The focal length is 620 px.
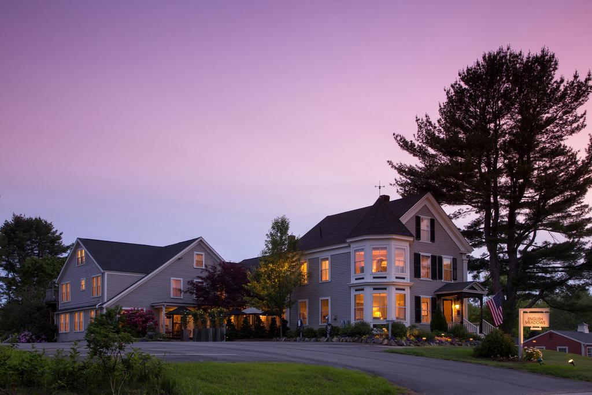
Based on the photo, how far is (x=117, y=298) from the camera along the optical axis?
46.6 meters

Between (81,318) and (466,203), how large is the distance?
3191 centimetres

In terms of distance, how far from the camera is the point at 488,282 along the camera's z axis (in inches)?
2004

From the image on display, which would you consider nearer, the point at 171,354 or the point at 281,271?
the point at 171,354

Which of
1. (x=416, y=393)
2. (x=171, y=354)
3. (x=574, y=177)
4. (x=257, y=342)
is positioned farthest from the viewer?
(x=574, y=177)

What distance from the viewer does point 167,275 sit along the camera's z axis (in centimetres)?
4991

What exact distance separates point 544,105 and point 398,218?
14.4 metres

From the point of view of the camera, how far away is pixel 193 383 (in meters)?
14.1

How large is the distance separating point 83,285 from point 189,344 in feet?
76.0

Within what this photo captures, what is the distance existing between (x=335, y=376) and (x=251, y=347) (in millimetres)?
11182

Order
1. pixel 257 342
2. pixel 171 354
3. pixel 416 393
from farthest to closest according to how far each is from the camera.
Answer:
pixel 257 342
pixel 171 354
pixel 416 393

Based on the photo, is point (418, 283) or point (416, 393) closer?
point (416, 393)

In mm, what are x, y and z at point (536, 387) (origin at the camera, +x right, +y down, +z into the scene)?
(7169, 5663, 18484)

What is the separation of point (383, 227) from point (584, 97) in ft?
61.1

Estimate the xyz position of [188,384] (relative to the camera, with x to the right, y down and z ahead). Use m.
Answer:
(-2.41, 4.19, 13.93)

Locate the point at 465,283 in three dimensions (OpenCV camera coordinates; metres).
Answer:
(11.31, 5.74, 41.38)

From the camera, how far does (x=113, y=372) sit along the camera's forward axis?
524 inches

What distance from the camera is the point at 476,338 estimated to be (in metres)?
38.4

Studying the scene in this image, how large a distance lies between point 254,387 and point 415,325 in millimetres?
25837

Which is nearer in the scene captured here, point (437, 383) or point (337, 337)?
point (437, 383)

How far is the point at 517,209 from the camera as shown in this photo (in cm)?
4666

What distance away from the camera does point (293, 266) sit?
43.8 metres

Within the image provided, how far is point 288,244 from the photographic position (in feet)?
144
